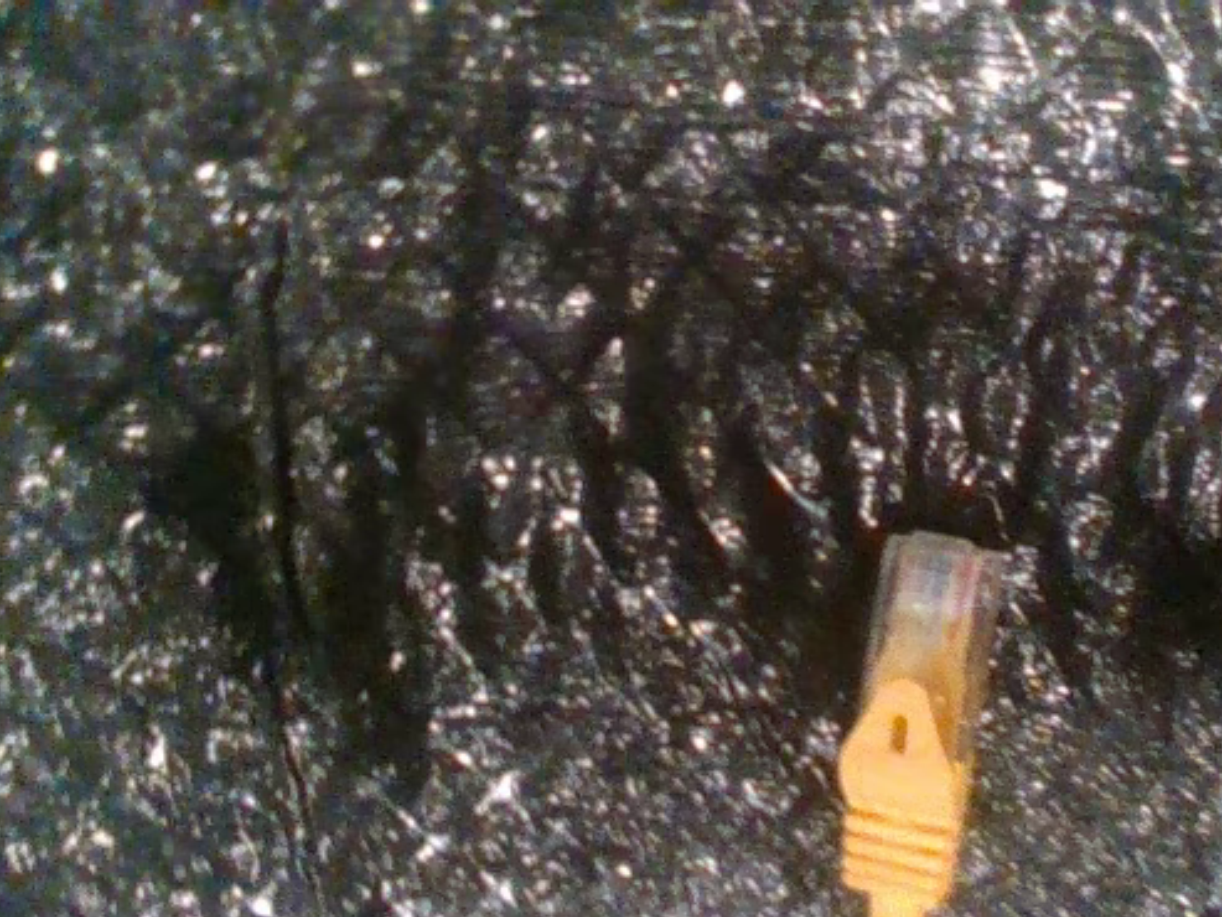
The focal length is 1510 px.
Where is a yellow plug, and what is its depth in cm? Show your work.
Position in the image: (908, 749)
Opposite edges: (845, 854), (954, 867)
Size in the image = sqrt((954 - 845)^2 + (867 - 854)^2) = 110 px
Physical size: about 1.1 cm
Depth = focal length * physical size / size in the image = 1510 * 1.1 / 110 = 15.1 cm
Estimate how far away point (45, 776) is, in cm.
15.4
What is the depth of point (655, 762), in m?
0.16
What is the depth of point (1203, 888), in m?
0.18
